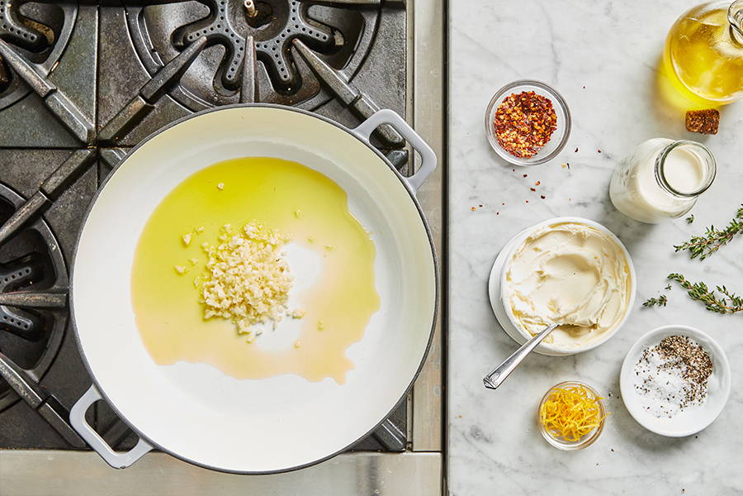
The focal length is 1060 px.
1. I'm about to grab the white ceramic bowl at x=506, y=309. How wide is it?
125 mm.
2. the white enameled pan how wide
312 mm.
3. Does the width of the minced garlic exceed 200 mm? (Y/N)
N.
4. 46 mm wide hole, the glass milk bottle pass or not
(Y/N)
N.
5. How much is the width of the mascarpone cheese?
107 mm.
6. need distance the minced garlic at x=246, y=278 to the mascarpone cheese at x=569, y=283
273 mm.
